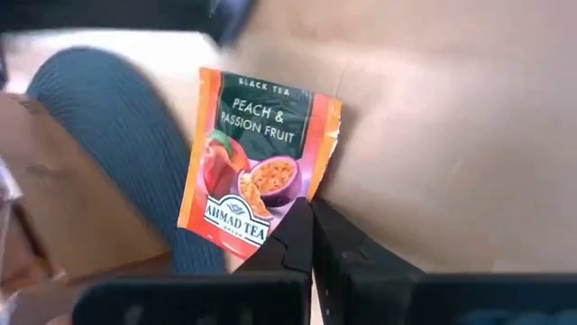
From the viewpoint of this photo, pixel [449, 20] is 8.0 cm away.
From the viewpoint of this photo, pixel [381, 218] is 9.3 cm away.
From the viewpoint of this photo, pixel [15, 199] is 15.7 cm away.
